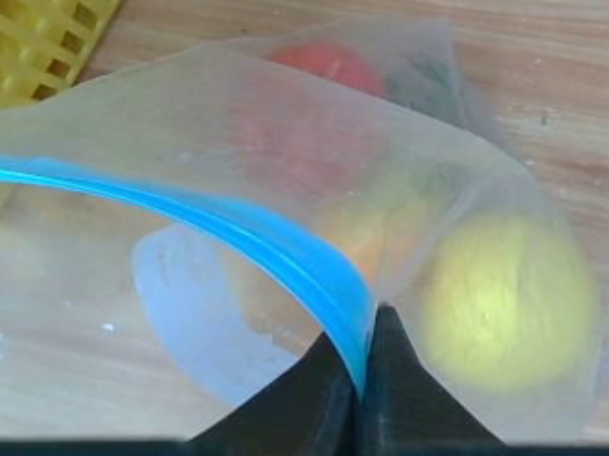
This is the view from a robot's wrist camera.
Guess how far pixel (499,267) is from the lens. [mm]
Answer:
around 347 mm
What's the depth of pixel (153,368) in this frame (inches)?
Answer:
around 15.3 in
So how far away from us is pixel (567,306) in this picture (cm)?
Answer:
around 34.7 cm
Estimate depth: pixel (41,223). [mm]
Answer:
around 402 mm
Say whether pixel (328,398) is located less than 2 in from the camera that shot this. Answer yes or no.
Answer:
no
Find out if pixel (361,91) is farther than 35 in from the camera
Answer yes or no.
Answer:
no
